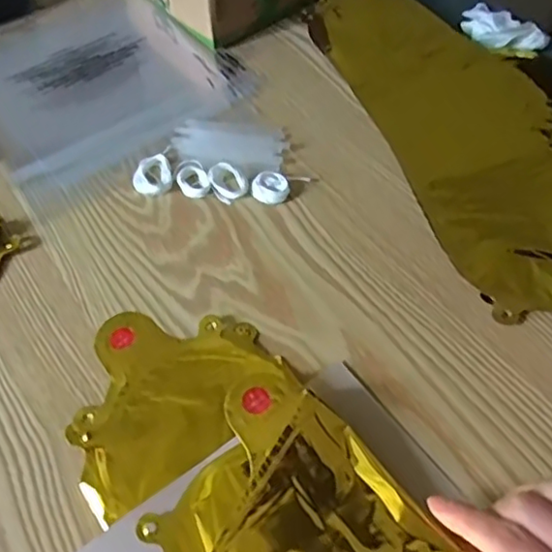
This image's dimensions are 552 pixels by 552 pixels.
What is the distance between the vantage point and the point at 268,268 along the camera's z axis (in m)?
0.428

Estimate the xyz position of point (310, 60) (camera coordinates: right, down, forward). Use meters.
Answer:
(0.031, -0.197, 0.561)

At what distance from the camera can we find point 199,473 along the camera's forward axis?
343mm

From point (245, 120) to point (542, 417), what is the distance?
1.017 ft

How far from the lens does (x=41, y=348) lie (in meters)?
0.400

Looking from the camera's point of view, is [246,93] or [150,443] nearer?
[150,443]

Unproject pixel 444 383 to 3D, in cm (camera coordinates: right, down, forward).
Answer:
(10.0, 6.3, 38.0)

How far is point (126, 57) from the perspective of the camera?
577 mm

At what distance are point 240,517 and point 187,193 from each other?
0.239 meters

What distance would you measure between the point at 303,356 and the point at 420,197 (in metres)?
0.158

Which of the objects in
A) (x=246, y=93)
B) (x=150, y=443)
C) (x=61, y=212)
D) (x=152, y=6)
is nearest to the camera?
(x=150, y=443)

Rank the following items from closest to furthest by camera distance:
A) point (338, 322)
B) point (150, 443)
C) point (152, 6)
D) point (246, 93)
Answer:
1. point (150, 443)
2. point (338, 322)
3. point (246, 93)
4. point (152, 6)

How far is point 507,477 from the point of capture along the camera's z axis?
347mm

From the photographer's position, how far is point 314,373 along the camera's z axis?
384 millimetres

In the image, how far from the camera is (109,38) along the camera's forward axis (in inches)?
23.31

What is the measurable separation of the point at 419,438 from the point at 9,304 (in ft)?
0.911

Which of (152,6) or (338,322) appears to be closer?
(338,322)

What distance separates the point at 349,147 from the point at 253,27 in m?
0.195

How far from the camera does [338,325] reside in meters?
0.402

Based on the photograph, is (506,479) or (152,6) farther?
(152,6)

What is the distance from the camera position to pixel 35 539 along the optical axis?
334 millimetres

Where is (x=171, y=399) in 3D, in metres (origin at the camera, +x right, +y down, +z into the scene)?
(-0.062, 0.073, 0.373)

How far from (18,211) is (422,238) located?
30.0 centimetres
